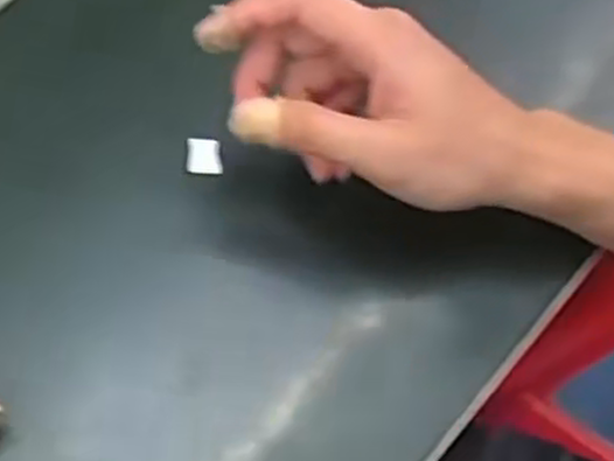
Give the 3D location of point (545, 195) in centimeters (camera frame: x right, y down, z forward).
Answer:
(9.4, -1.4, 37.6)

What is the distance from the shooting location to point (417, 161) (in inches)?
13.73

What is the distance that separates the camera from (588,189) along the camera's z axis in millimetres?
379

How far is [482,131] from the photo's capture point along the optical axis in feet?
1.182

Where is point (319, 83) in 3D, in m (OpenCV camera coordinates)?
(0.004, -0.064, 0.388)

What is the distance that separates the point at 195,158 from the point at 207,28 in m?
0.083

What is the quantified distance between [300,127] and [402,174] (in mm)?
43

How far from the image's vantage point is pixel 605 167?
38.2 cm

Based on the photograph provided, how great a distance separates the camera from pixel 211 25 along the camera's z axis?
0.350 metres

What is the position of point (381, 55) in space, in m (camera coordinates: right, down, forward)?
(0.027, -0.067, 0.348)

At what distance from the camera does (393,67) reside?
0.348 metres

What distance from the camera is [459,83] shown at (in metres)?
0.361

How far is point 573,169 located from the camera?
37.6 centimetres

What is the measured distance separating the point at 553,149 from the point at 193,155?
15.7 cm

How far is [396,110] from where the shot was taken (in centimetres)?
35.2
